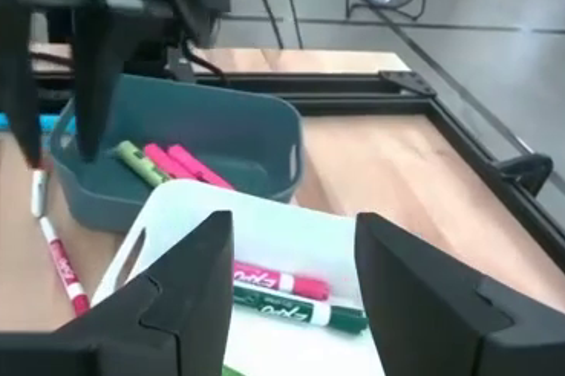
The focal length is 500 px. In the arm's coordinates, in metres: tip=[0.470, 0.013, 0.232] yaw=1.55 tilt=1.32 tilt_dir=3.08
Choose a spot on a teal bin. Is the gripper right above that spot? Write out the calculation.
Teal bin: pixel (215, 133)
Spot straight below the gripper: below the picture
Gap right in the picture ≈ -0.012 m
Gap up in the picture ≈ 0.326 m
Picture right, in the arm's axes = (cos(yaw), sin(yaw)) = (cos(1.55), sin(1.55)) = (0.021, 1.000)
Picture up, in the arm's axes = (-sin(yaw), cos(yaw)) = (-1.000, 0.021)
Move = gap right × picture right + gap up × picture up = -0.012 × (0.021, 1.000) + 0.326 × (-1.000, 0.021) = (-0.326, -0.005) m
New position = tip + move = (0.470, 0.013) + (-0.326, -0.005) = (0.144, 0.008) m
Distance to move = √((-0.326)² + (-0.005)²) = 0.326 m
Lined up (within 0.02 m)? 0.326 ≥ 0.02, so no
